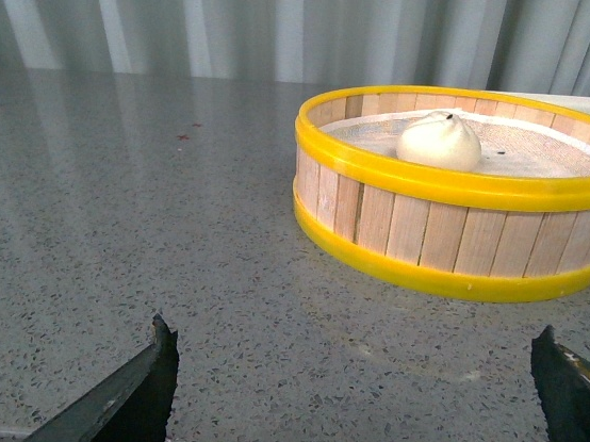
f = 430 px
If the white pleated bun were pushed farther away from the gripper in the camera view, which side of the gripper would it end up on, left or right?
right
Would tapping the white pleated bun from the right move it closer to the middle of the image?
yes
